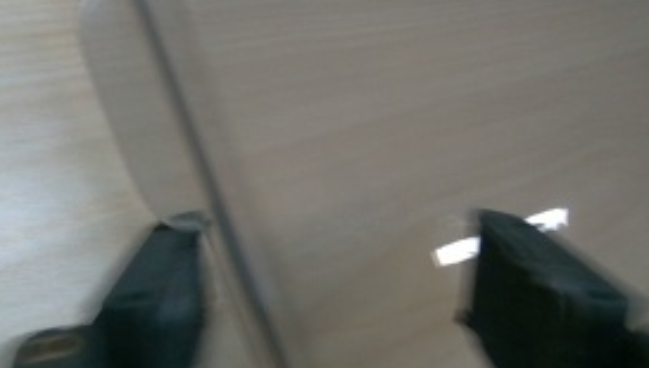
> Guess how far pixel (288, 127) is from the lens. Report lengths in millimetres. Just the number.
141
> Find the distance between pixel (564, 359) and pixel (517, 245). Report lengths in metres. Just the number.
0.020
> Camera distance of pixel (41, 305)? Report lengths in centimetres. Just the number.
9.3
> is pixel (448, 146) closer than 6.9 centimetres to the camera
No
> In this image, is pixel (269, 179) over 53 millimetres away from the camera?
Yes
